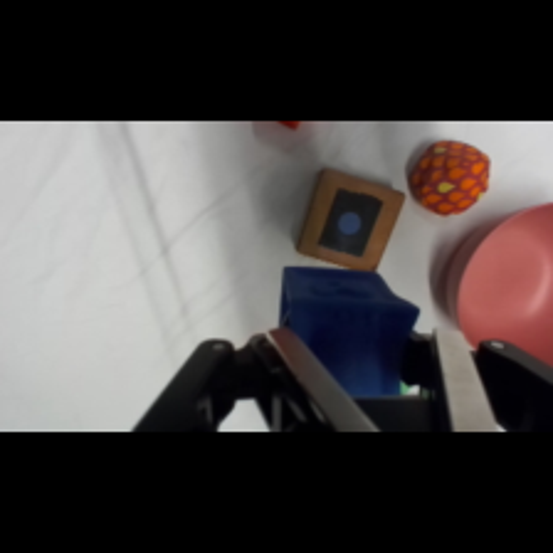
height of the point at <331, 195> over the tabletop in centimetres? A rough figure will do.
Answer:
4 centimeters.
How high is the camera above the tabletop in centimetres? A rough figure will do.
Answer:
35 centimeters.
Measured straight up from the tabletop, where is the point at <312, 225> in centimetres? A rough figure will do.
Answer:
4 centimeters.
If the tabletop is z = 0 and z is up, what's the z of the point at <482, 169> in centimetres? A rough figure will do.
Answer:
5 centimeters.
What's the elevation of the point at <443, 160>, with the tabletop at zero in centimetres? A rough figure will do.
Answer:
4 centimeters.
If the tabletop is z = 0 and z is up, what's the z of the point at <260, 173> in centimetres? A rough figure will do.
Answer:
0 centimeters.
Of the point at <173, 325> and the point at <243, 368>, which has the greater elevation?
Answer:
The point at <243, 368>.
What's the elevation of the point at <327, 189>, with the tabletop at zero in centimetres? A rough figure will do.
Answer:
4 centimeters.
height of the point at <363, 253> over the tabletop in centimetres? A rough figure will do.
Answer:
4 centimeters.
